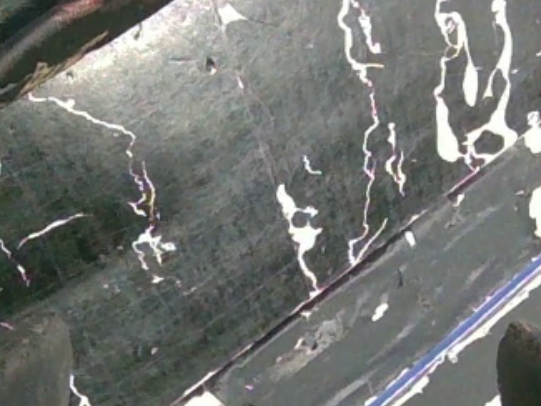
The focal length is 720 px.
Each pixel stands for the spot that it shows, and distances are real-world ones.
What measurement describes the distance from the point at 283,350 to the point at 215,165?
75 mm

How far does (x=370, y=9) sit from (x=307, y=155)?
0.148ft

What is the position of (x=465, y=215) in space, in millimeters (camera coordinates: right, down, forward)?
(75, 5, 273)

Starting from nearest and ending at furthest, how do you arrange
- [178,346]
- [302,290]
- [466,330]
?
[178,346] < [302,290] < [466,330]

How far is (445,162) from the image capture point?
250 millimetres

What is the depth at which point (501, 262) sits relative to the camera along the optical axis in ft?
0.977

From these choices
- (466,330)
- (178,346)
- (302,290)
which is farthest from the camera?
(466,330)

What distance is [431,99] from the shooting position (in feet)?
0.772

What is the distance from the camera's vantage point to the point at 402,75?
0.223 m

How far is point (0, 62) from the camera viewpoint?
14.8 centimetres

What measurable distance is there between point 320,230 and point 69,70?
3.86 inches

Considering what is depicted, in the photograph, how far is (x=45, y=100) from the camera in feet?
0.534

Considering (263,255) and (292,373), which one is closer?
(263,255)

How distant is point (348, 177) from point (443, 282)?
78 mm

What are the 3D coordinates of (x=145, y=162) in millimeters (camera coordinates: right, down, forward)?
(-31, -10, 183)

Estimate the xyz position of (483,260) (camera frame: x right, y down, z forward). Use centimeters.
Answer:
(8.7, 2.4, 28.9)

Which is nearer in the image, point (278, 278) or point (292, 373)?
point (278, 278)

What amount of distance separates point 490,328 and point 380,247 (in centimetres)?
8.9

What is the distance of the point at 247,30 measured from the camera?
0.187 m

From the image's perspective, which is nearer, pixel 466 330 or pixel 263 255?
pixel 263 255

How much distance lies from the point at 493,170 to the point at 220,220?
0.123 metres

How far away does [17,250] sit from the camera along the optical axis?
0.171 meters

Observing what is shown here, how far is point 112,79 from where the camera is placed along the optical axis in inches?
6.70
